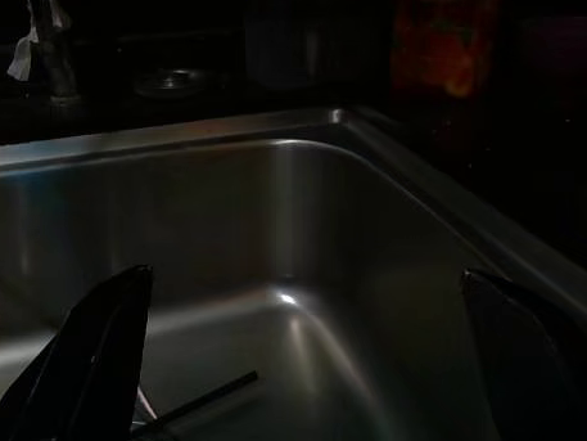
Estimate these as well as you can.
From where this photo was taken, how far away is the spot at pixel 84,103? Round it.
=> 19 inches
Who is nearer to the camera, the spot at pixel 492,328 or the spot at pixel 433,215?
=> the spot at pixel 492,328
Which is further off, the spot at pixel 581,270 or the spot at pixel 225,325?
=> the spot at pixel 225,325
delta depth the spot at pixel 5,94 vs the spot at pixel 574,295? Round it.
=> 9 inches
